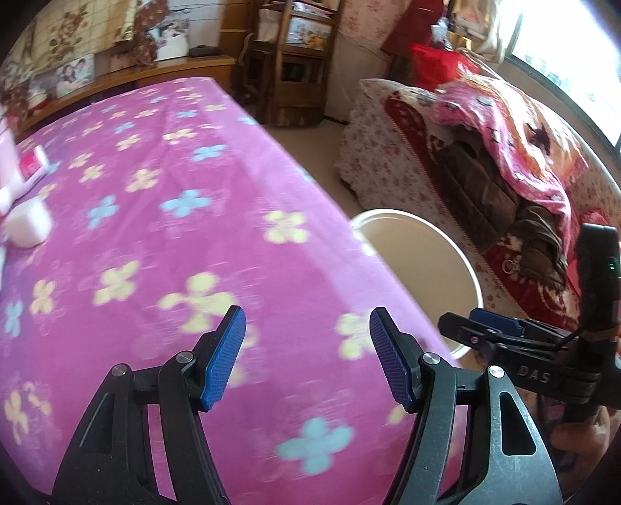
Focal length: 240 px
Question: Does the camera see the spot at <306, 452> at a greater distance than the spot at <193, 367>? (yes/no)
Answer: yes

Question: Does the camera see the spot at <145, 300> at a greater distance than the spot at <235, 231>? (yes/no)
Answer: no

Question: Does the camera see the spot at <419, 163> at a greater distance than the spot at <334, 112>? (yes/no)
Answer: no

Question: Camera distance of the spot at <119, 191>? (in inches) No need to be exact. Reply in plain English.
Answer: The camera's distance to the spot at <119, 191> comes out to 7 in.

